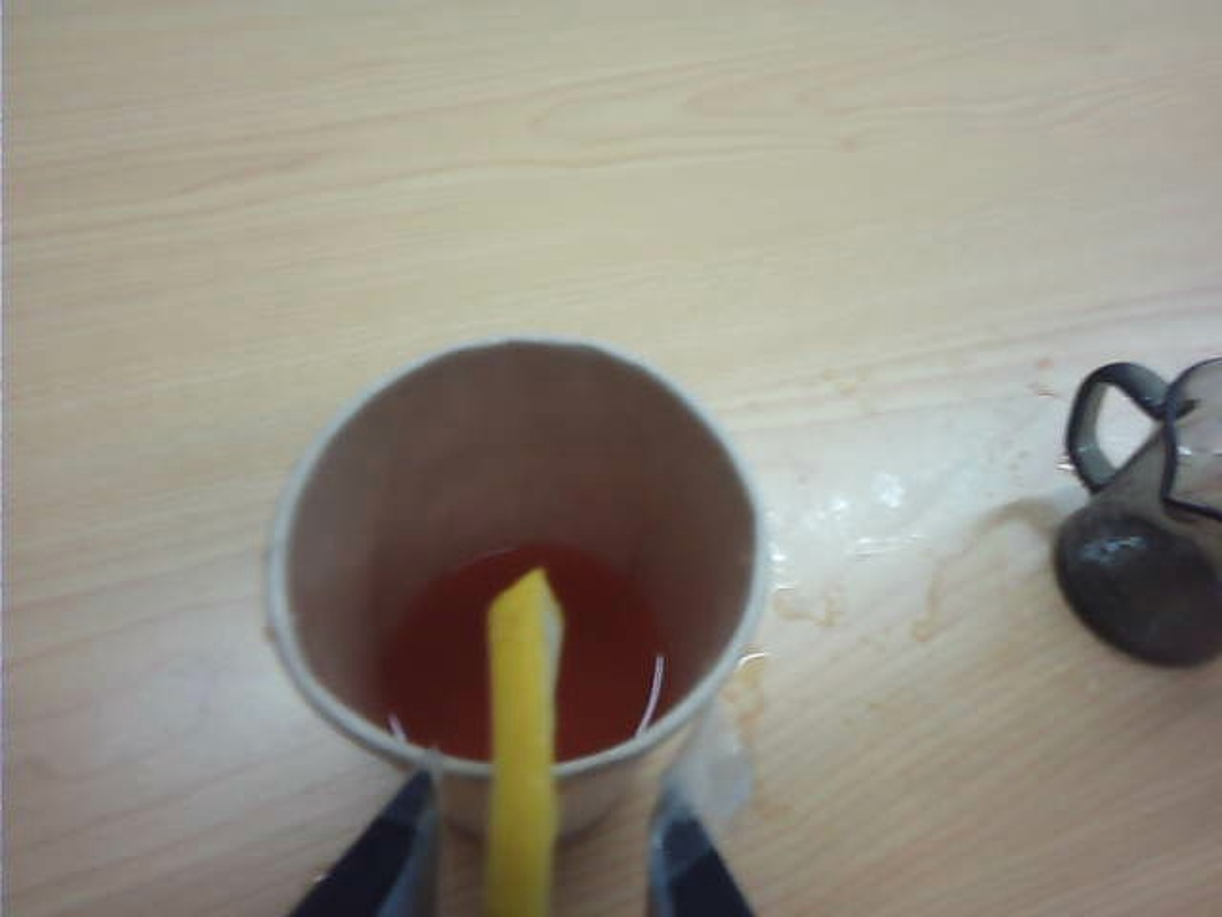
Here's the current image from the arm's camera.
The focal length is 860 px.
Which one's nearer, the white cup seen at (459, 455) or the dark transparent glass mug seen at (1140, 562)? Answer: The white cup, by the look of it.
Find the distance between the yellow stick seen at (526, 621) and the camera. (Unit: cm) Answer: It's roughly 9.7 cm from the lens.
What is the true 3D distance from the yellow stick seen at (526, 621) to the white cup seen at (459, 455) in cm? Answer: Somewhere around 7.0 cm.
